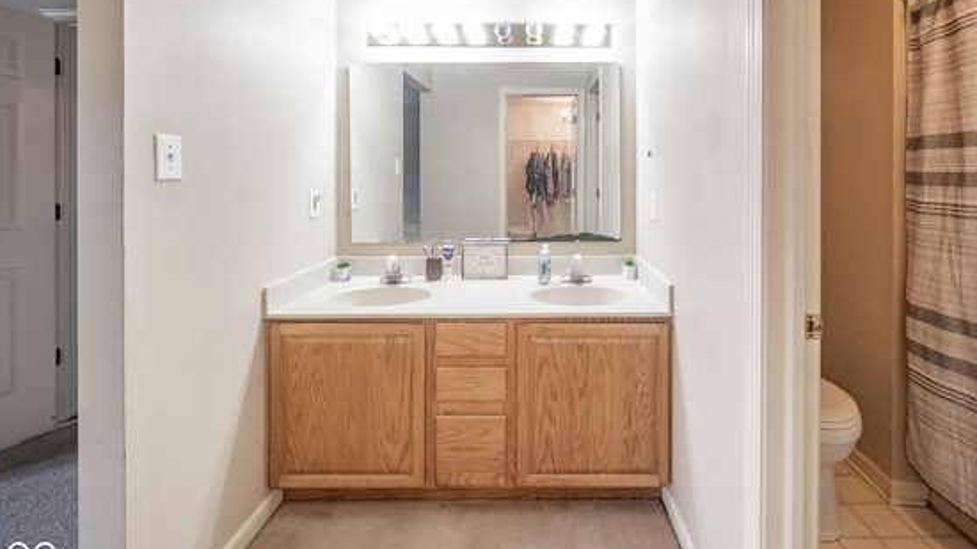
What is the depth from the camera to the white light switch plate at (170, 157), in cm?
137.9
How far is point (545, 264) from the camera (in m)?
2.436
